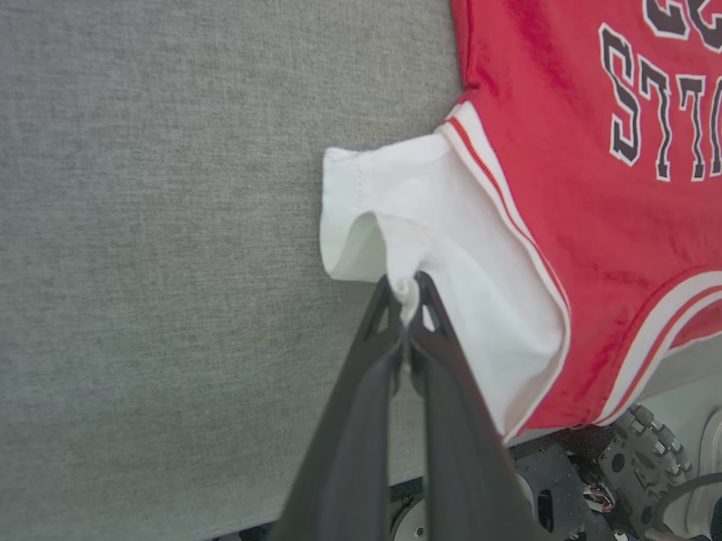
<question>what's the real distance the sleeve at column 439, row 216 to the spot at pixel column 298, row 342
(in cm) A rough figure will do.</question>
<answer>7 cm</answer>
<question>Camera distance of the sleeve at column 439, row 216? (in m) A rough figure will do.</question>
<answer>0.14 m</answer>
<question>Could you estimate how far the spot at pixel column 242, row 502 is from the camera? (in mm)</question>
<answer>155 mm</answer>
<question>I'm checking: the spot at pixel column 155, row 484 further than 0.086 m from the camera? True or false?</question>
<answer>True</answer>
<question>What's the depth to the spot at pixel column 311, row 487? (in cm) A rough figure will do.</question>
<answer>6 cm</answer>
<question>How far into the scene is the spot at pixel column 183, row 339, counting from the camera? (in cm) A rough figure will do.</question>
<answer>13 cm</answer>
